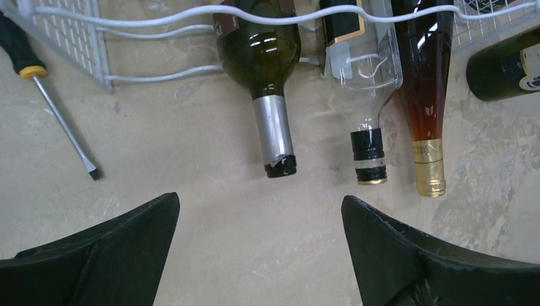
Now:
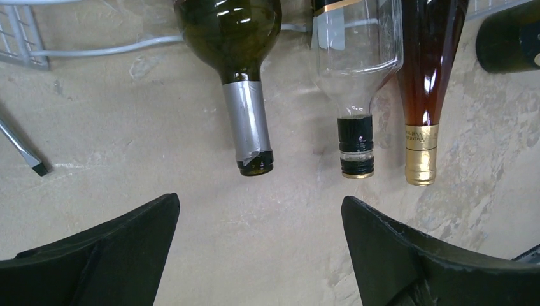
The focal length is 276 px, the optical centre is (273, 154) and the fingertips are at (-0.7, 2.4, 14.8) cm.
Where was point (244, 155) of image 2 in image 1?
[271, 158]
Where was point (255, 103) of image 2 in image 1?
[281, 114]
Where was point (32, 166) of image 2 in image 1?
[89, 171]
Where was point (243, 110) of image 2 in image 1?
[270, 119]
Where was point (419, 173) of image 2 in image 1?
[430, 184]
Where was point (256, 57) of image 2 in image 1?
[281, 75]
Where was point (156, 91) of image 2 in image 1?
[195, 111]
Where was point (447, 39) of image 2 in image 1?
[438, 64]
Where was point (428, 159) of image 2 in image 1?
[436, 171]
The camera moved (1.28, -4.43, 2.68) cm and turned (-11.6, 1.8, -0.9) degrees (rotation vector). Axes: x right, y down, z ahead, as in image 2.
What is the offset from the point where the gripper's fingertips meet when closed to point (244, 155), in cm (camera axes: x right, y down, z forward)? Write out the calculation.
Same point in image 1: (271, 158)
Lens distortion: small
With the camera's turn undone = (271, 158) rotated by (11.6, -1.8, 0.9) degrees = (263, 101)
Parallax in y = 101 - 155 = -54 px
Pixels from centre = 101 - 154 = -53 px
Depth = (focal length × move down - pixels from centre × move ahead) / parallax = (276 × (-4.43) - (-53) × 2.68) / (-54) = (-1222.68 - (-142.04)) / (-54) = -1080.64 / (-54) = 20.0 cm
Right of the camera = (x - centre x) × depth / focal length = (244 - 273) × 20.0 / 276 = -2.1 cm
Down from the camera = (y - centre y) × depth / focal length = (155 - 154) × 20.0 / 276 = 0.1 cm
Offset = (right, down, depth) - fingertips = (-2.1, 0.1, 20.0) - (-0.7, 2.4, 14.8) = (-1.4, -2.3, 5.2) cm
Between the fingers? no
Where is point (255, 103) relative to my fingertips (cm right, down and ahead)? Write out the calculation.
Same point in image 1: (281, 114)
Lens distortion: small
With the camera's turn undone = (281, 114) rotated by (11.6, -1.8, 0.9) degrees = (274, 54)
Parallax in y = 54 - 103 = -49 px
Pixels from centre = 54 - 154 = -100 px
Depth = (focal length × move down - pixels from centre × move ahead) / parallax = (276 × (-4.43) - (-100) × 2.68) / (-49) = (-1222.68 - (-268)) / (-49) = -954.68 / (-49) = 19.5 cm
Right of the camera = (x - centre x) × depth / focal length = (255 - 273) × 19.5 / 276 = -1.3 cm
Down from the camera = (y - centre y) × depth / focal length = (103 - 154) × 19.5 / 276 = -3.6 cm
Offset = (right, down, depth) - fingertips = (-1.3, -3.6, 19.5) - (-0.7, 2.4, 14.8) = (-0.6, -6.0, 4.7) cm
Between the fingers? no
